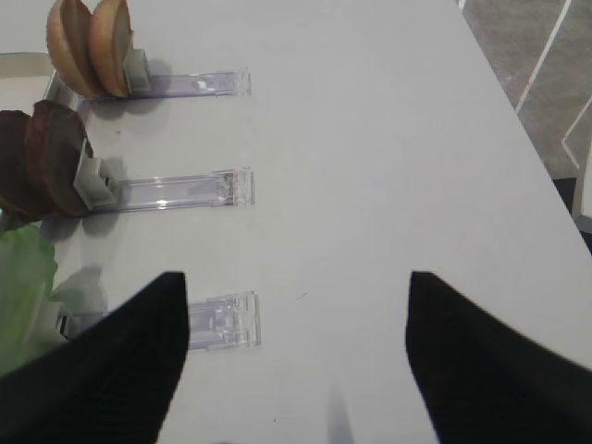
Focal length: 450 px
depth at the patties at pixel (46, 162):
29.0 centimetres
farther from viewpoint pixel (259, 207) vs pixel (4, 317):
Pixel (259, 207)
camera range to pixel (550, 138):
152.1 centimetres
closest between pixel (568, 136) and pixel (177, 62):
Pixel (177, 62)
